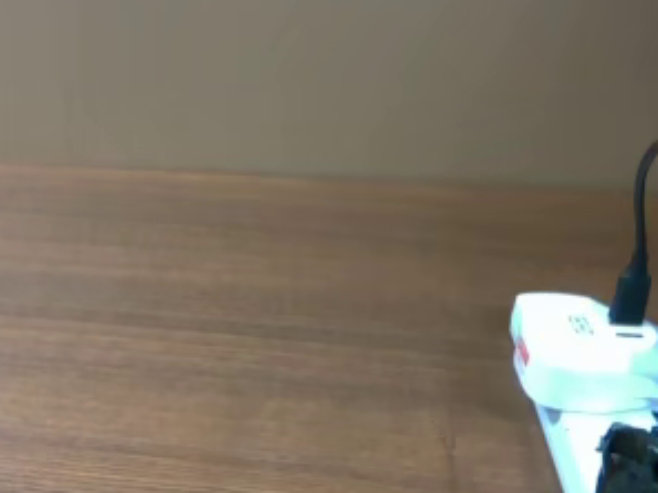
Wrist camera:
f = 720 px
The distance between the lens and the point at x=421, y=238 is 21.7 in.
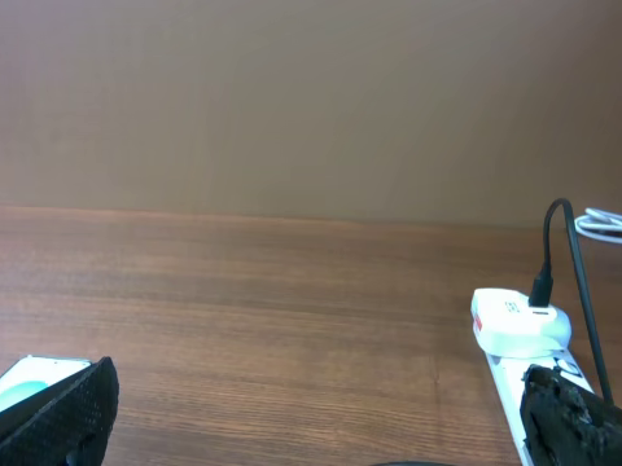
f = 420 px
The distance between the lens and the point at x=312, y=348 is 15.0 in.
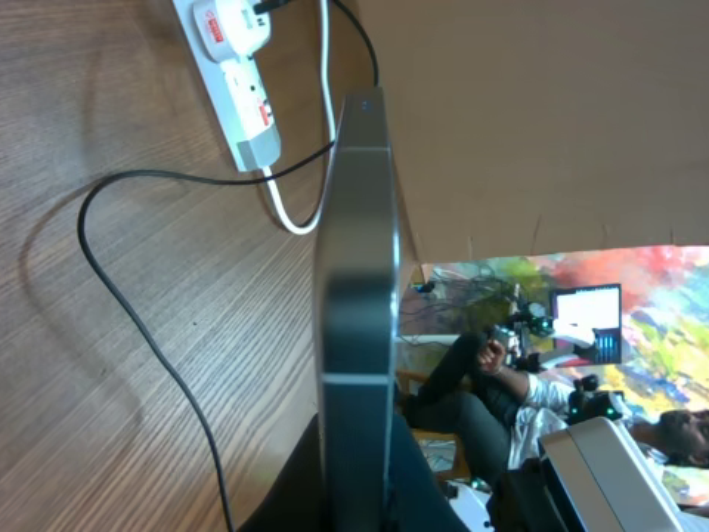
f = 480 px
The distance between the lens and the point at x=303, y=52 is 23.0 in.
